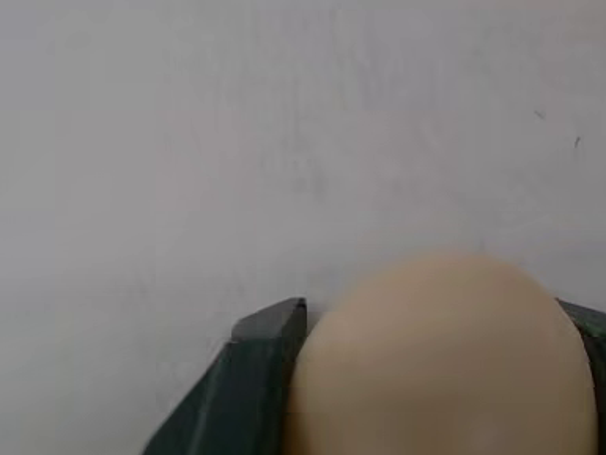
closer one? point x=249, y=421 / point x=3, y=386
point x=249, y=421

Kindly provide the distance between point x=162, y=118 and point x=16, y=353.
about 2.0 in

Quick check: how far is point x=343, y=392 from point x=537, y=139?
about 2.7 in

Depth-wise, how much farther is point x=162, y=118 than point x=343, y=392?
about 2.3 in

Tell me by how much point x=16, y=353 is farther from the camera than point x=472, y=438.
about 1.6 in

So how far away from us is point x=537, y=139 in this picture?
about 4.4 in

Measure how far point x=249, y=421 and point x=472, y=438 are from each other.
about 0.9 in

